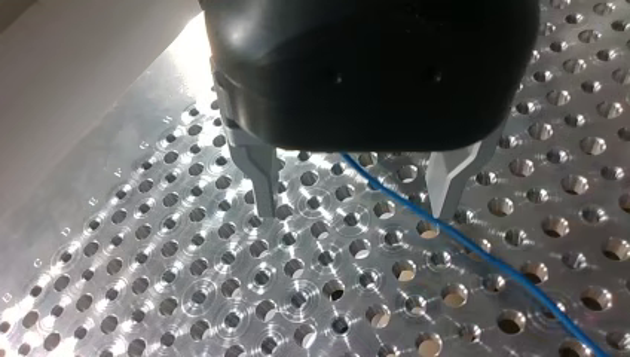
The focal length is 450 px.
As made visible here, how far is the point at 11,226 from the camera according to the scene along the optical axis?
249mm

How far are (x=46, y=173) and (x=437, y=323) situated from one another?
0.234 m

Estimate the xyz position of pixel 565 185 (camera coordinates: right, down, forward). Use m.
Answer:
(0.095, -0.003, 0.175)

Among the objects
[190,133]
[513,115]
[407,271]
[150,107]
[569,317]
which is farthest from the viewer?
[150,107]

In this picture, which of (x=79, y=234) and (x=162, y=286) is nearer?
(x=162, y=286)

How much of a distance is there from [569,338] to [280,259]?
0.109 m

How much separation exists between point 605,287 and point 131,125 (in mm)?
247

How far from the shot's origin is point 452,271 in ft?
0.552

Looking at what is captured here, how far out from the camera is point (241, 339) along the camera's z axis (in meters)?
0.177

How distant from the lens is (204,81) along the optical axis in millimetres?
270

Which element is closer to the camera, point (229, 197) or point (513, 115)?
point (513, 115)

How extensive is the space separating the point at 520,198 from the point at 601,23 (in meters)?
0.103

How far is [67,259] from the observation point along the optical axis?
0.224 metres

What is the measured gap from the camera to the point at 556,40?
0.213 m

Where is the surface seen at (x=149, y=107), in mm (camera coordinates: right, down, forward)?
(-102, -51, 271)

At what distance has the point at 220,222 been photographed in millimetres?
211

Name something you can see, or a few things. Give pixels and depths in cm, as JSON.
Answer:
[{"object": "perforated tabletop", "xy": [223, 296], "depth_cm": 18.9}]

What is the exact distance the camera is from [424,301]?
166 mm
